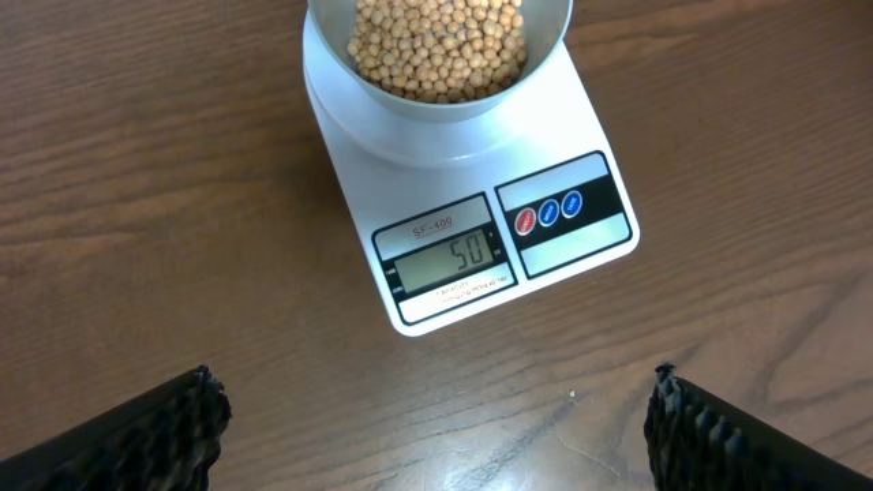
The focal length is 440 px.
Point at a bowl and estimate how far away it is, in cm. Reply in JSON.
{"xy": [404, 107], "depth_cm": 19.8}
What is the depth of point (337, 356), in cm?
25.3
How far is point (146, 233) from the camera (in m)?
0.25
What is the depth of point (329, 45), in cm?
19.9
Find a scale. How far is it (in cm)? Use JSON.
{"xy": [489, 203], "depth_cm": 25.3}
